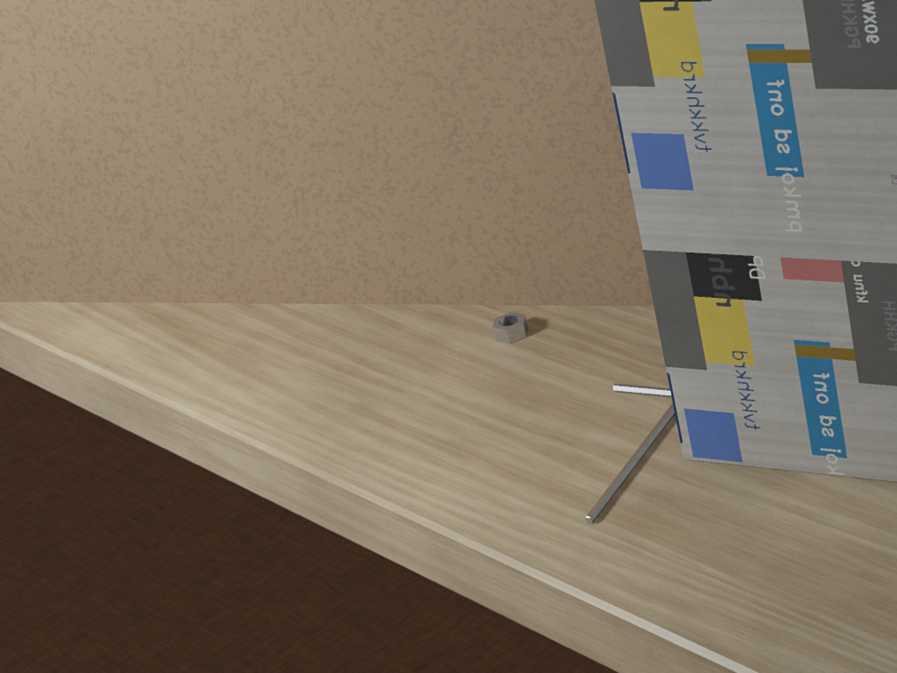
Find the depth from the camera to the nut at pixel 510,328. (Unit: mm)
903 millimetres
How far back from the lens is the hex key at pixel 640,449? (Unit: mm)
809 millimetres
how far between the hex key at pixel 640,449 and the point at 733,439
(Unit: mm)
39 millimetres
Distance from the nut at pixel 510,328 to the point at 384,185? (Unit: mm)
83 millimetres
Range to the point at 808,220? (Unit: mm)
722 millimetres
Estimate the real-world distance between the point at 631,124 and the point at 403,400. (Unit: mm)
193 millimetres
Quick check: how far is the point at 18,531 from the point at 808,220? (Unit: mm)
2016 millimetres
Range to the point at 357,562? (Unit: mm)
2408 millimetres
